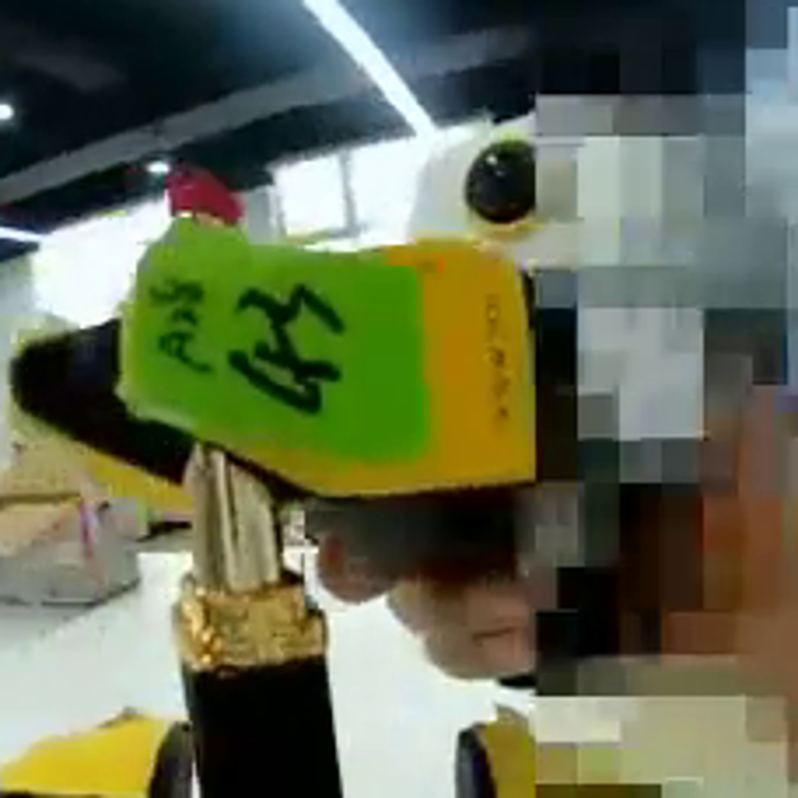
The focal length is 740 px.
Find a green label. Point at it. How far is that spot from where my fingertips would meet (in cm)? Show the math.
Where the fingertips would meet: pixel (305, 655), depth ≈ 12.4 cm
Green label: pixel (292, 348), depth ≈ 7.5 cm
Forward = object depth − fingertip depth = 7.5 − 12.4 = -4.9 cm
Right of the fingertips ≈ 0.0 cm
Down from the fingertips ≈ -5.3 cm
Distance = √(forward² + right² + down²) = √((-4.9)² + 0.0² + (-5.3)²) = 7.2 cm
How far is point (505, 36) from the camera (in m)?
3.763
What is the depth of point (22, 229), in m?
5.757
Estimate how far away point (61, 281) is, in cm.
581.1
